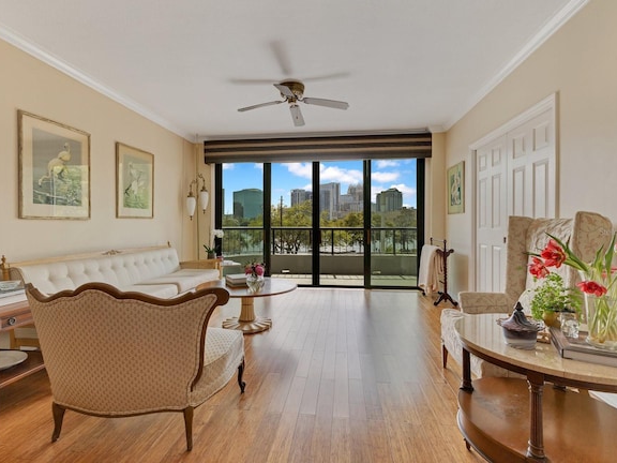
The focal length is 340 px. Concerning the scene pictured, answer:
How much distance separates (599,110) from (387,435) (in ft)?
7.47

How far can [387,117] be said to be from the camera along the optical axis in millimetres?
4771

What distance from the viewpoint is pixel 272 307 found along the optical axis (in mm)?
4490

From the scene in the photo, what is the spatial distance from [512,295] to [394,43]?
2.16 m

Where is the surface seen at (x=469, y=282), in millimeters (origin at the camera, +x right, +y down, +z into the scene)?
(2004, 634, 4363)

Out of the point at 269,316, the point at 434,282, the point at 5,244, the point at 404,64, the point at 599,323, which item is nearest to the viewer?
the point at 599,323

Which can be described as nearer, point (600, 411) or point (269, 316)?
point (600, 411)

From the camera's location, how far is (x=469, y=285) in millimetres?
4367

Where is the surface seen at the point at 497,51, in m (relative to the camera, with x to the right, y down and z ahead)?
(1.60, -1.53, 2.99)

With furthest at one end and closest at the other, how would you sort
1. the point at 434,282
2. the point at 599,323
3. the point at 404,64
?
the point at 434,282, the point at 404,64, the point at 599,323

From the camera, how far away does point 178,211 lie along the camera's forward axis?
540 centimetres

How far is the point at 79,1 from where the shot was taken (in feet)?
7.27

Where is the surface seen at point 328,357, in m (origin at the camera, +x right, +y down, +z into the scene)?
(0.16, 1.03, 2.82)

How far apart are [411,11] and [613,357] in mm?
2298

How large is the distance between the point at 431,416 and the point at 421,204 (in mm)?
4136

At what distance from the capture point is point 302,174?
5847 mm

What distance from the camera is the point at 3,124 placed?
2565mm

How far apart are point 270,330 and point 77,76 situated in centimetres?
315

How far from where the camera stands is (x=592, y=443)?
136cm

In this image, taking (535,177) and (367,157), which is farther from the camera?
(367,157)

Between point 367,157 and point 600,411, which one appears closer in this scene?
point 600,411

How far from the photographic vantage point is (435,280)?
193 inches

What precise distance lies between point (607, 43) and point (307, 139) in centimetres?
390
